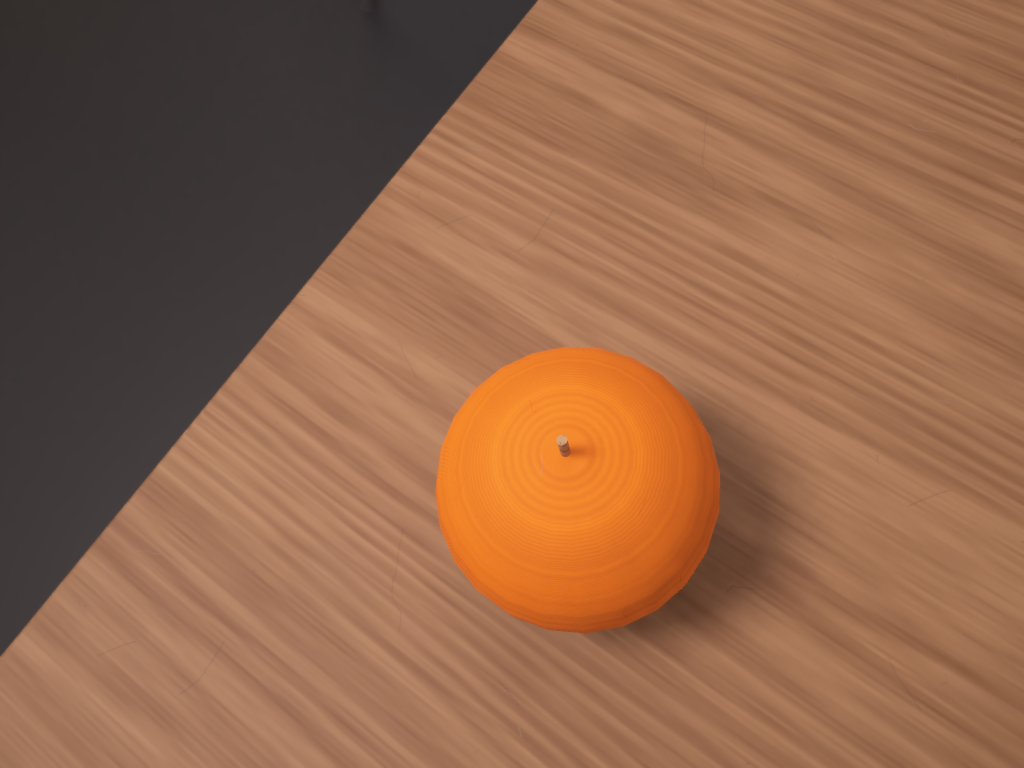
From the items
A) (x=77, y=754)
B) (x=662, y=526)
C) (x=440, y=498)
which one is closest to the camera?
(x=662, y=526)

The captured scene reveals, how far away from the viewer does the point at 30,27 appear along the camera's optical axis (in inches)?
56.67

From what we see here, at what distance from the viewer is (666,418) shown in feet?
0.724

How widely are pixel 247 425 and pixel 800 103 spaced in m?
0.227

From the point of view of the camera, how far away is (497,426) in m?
0.221

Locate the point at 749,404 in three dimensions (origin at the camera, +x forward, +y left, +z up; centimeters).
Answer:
(28.3, -7.6, -0.7)

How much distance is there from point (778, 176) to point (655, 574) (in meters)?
0.162

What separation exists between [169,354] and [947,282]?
1087 mm

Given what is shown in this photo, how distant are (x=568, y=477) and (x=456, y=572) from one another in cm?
8.3

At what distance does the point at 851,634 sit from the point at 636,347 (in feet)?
0.358

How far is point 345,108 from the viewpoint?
1294 mm

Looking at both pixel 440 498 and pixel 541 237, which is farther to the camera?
pixel 541 237

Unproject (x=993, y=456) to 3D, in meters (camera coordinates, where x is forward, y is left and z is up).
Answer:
(0.267, -0.145, -0.022)

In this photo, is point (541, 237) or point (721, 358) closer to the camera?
point (721, 358)

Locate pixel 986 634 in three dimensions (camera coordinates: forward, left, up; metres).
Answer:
(0.251, -0.134, -0.071)

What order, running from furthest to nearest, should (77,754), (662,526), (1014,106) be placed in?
1. (1014,106)
2. (77,754)
3. (662,526)

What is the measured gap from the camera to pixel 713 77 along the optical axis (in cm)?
32.8

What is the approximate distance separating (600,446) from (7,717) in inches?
8.46

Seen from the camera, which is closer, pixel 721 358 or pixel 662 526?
pixel 662 526

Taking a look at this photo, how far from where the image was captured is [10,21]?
145.1 cm

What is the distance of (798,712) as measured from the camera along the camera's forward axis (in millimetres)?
251

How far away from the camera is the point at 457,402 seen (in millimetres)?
298

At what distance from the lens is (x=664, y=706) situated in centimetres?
25.6
